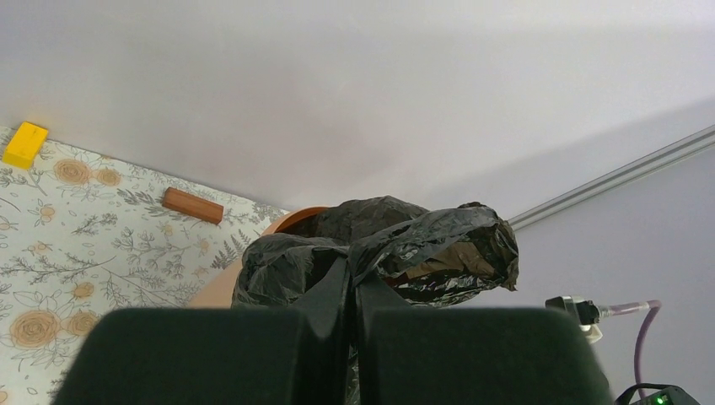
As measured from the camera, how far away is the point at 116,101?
1.437ft

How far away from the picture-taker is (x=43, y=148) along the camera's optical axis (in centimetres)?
46.3

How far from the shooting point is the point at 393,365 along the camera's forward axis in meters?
0.033

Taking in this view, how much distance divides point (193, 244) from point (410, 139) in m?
0.379

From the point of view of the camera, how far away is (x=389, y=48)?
434mm

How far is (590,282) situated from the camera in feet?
2.720

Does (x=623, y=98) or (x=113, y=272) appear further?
(x=623, y=98)

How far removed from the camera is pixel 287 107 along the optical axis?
49.1 centimetres

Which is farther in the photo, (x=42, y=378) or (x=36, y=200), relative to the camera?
(x=36, y=200)

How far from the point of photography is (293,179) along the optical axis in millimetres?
646

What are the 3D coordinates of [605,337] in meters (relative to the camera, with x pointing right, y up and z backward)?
(0.542, -0.287, -0.788)

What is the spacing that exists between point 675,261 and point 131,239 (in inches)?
39.09

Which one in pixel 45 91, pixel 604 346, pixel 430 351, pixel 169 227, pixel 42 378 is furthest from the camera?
pixel 604 346

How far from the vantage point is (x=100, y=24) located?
0.354 meters

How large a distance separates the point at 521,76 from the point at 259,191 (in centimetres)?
46.6

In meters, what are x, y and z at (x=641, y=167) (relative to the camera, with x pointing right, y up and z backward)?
(0.612, 0.085, -0.779)

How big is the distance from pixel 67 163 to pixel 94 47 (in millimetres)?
184
